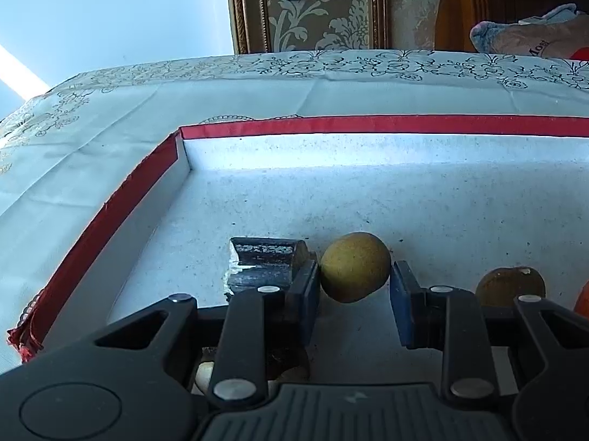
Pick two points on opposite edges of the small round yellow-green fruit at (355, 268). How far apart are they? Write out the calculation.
Real span ≈ 2.4 cm
Endpoints: (336, 239), (371, 293)
Span in pixels = sqrt((371 - 336)^2 + (293 - 239)^2) = 64 px
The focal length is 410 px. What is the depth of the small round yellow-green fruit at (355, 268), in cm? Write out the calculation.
Depth = focal length * real span / span in pixels = 410 * 2.4 / 64 = 15.4 cm
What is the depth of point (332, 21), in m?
0.91
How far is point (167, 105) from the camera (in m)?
0.41
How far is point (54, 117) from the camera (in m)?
0.41
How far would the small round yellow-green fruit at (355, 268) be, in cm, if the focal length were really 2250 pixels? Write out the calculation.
Depth = focal length * real span / span in pixels = 2250 * 2.4 / 64 = 84.4 cm
